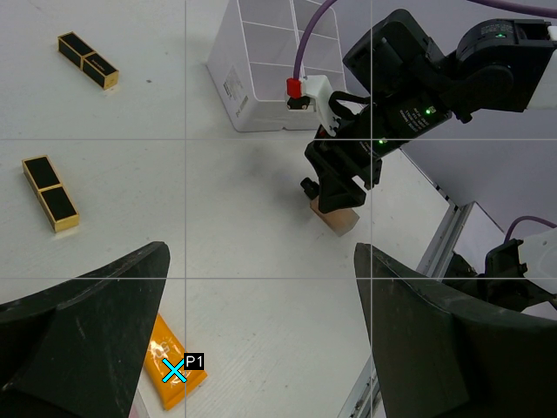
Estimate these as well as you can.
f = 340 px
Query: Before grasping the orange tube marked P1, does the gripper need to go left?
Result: yes
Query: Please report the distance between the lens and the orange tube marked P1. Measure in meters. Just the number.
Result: 0.313
